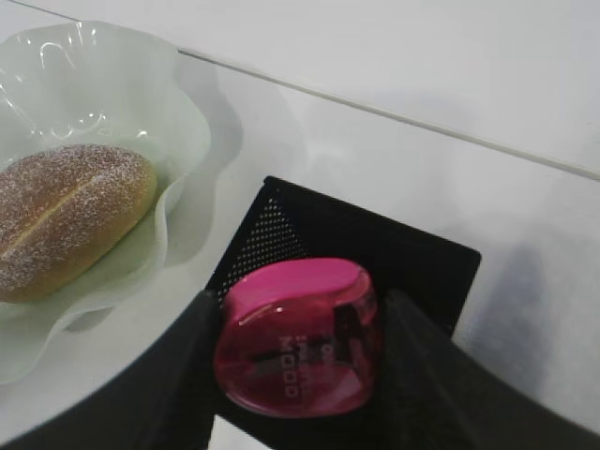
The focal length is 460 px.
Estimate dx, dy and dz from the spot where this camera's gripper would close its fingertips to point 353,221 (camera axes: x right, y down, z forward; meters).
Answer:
(0.017, -0.021, 0.023)

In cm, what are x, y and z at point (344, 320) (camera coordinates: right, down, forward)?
(1.0, 2.6, 10.5)

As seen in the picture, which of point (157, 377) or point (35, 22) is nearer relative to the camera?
point (157, 377)

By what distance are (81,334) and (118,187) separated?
0.296 feet

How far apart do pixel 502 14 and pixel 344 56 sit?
102 millimetres

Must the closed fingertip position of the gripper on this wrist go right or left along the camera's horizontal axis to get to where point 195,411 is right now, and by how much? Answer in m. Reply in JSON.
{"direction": "left", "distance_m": 0.019}

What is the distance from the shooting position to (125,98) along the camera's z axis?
0.308m

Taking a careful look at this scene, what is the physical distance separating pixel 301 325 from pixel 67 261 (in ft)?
0.611

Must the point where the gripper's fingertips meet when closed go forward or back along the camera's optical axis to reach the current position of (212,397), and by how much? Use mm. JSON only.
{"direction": "back", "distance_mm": 19}

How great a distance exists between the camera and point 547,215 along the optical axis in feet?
0.775

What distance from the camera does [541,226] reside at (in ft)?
0.769

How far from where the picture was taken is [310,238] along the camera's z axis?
148 millimetres

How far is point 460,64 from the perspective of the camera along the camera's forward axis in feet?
0.939

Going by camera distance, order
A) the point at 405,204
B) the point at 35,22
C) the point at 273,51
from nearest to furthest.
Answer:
the point at 405,204, the point at 273,51, the point at 35,22

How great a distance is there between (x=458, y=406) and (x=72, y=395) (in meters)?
0.246

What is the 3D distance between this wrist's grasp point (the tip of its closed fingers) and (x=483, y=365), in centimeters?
13.5

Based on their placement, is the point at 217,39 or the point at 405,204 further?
the point at 217,39

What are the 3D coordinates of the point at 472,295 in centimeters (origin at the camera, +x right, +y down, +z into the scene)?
(8.4, 4.4, 22.8)

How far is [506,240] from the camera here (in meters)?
0.235

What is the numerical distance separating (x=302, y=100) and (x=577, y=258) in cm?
18.1

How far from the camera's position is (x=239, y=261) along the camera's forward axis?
146mm

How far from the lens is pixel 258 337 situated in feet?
0.346

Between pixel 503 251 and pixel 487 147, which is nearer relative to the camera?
pixel 503 251

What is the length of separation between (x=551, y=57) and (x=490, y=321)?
16.2 cm

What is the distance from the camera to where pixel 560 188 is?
9.46 inches

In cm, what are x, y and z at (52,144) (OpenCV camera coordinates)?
(-17.4, -4.4, 32.5)

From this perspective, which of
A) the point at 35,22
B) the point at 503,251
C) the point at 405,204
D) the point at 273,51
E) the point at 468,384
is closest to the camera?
the point at 468,384
